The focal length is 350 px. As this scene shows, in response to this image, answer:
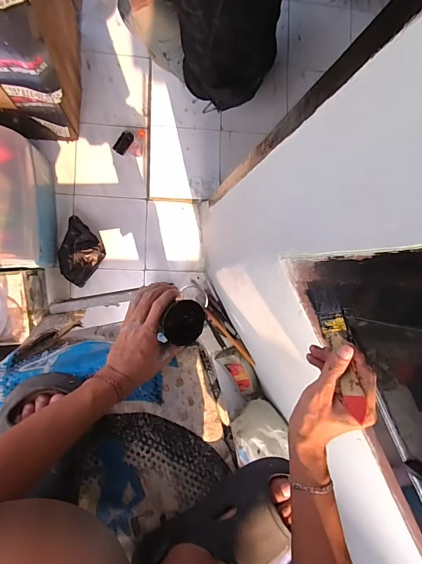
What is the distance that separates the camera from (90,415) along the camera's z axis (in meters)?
0.404

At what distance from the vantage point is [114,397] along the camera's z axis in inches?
17.18

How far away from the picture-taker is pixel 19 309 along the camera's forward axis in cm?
114.3

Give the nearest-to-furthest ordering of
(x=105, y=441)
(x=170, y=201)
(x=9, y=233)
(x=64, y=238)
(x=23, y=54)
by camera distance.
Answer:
(x=105, y=441), (x=23, y=54), (x=9, y=233), (x=64, y=238), (x=170, y=201)

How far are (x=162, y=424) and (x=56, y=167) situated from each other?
1237 millimetres

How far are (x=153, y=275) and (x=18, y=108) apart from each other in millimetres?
758

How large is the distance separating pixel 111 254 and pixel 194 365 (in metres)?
1.038

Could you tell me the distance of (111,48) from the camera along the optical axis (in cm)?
138.7

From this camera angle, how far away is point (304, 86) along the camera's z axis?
1528 mm

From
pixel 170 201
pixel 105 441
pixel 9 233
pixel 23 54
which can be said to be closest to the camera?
pixel 105 441

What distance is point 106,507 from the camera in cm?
50.5

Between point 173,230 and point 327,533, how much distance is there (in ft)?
4.048

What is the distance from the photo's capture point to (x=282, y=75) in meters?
1.510

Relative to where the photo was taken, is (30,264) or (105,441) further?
(30,264)

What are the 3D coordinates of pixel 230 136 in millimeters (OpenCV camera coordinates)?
(80, -622, 1496)

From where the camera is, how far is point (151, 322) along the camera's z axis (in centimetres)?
44.0

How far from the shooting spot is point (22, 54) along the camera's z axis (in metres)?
0.793

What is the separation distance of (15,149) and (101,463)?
0.996 m

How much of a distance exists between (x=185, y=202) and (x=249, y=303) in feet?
1.996

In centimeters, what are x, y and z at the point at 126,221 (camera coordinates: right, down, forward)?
(-35.4, -25.2, 144.6)

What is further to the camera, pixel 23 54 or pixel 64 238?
pixel 64 238

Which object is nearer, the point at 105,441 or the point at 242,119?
the point at 105,441

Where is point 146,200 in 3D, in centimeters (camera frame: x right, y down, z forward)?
(-27.1, -34.2, 145.1)
